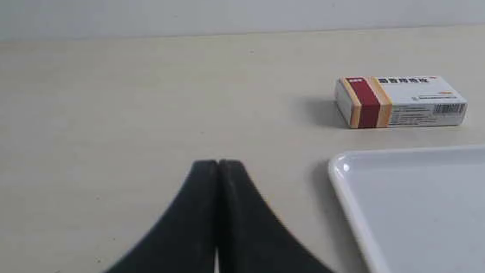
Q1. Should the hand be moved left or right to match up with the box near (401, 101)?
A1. right

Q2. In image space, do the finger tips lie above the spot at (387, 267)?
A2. yes

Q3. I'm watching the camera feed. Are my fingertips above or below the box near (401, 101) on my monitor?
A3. below

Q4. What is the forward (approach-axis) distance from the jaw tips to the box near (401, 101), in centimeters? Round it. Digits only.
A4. 33

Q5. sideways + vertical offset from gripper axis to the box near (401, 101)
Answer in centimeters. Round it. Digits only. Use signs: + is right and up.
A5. (20, -12)

